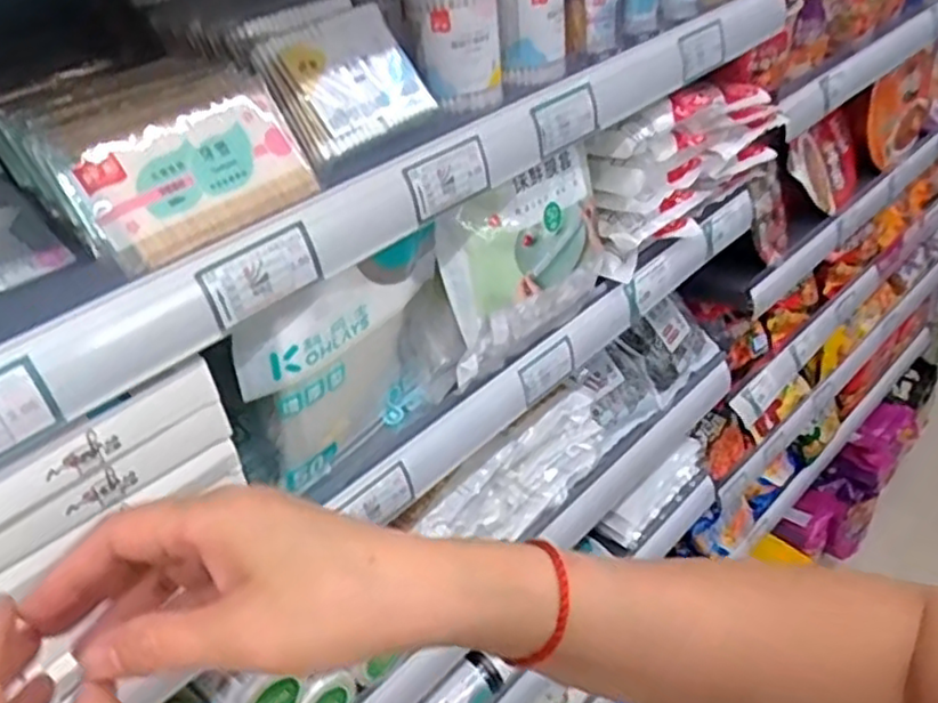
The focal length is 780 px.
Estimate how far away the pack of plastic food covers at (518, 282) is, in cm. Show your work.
Endpoints: (580, 144), (459, 389)
Actual size ≈ 21.2 cm
Size in pixels = √((580 - 459)² + (389 - 144)²) = 273 px
Depth = focal length × actual size / size in pixels = 780 × 21.2 / 273 = 60.6 cm
